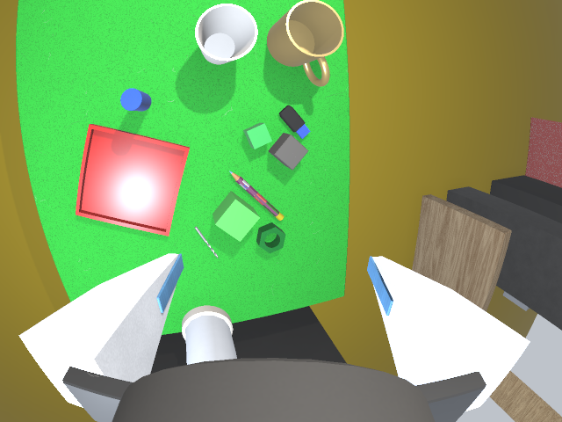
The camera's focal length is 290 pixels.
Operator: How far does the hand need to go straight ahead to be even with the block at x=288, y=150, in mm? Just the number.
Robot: 278
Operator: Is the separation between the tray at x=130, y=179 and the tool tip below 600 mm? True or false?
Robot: True.
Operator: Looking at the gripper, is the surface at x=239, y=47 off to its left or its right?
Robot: left
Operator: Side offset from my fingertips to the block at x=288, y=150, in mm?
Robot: right: 15
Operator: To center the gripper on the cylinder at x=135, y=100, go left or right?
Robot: left
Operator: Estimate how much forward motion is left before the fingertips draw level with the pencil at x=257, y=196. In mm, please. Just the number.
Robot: 287
